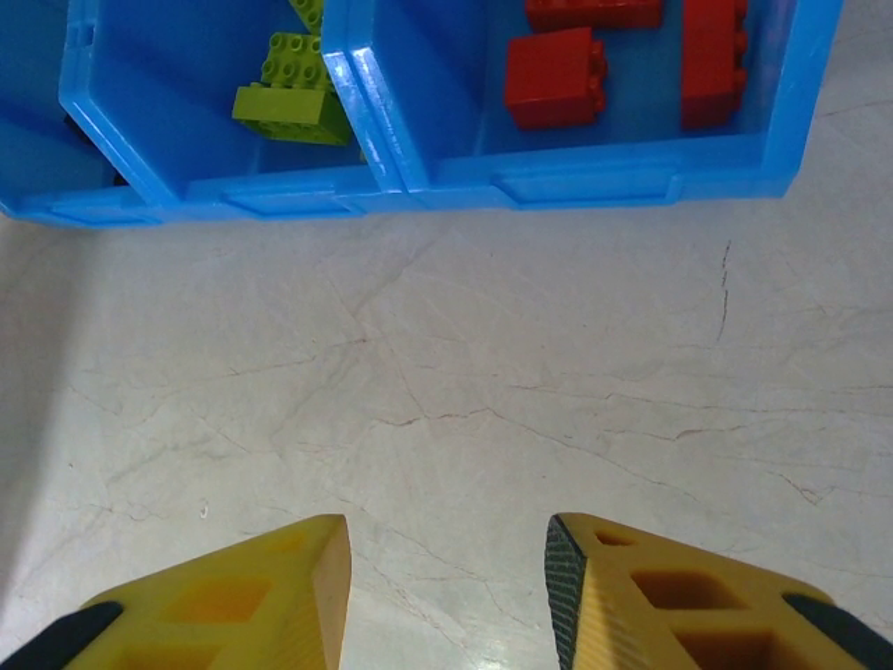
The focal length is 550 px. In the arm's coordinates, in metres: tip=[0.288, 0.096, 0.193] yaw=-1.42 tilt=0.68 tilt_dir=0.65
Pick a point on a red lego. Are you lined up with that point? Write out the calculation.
Red lego: at (556, 73)
Spot straight below the gripper: (586, 455)
Offset right in the image: about -0.001 m
Offset up in the image: about 0.171 m
Image right, in the arm's axes = (cos(yaw), sin(yaw)) = (cos(-1.42), sin(-1.42)) = (0.150, -0.989)
Image up, in the arm's axes = (-sin(yaw), cos(yaw)) = (0.989, 0.150)
Move = offset right * image right + offset up * image up = -0.001 * (0.150, -0.989) + 0.171 * (0.989, 0.150) = (0.169, 0.027) m
Target = tip + move = (0.288, 0.096) + (0.169, 0.027) = (0.457, 0.123) m
Distance to move = sqrt(0.169^2 + 0.027^2) = 0.171 m
Lined up (within 0.02 m)? 0.171 >= 0.02, so no
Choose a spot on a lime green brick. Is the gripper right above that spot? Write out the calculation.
Lime green brick: at (293, 115)
Spot straight below the gripper: (586, 455)
Offset right in the image: about -0.146 m
Offset up in the image: about 0.184 m
Image right, in the arm's axes = (cos(yaw), sin(yaw)) = (cos(-1.42), sin(-1.42)) = (0.150, -0.989)
Image up, in the arm's axes = (-sin(yaw), cos(yaw)) = (0.989, 0.150)
Move = offset right * image right + offset up * image up = -0.146 * (0.150, -0.989) + 0.184 * (0.989, 0.150) = (0.160, 0.172) m
Target = tip + move = (0.288, 0.096) + (0.160, 0.172) = (0.448, 0.268) m
Distance to move = sqrt(0.160^2 + 0.172^2) = 0.235 m
Lined up (within 0.02 m)? 0.235 >= 0.02, so no
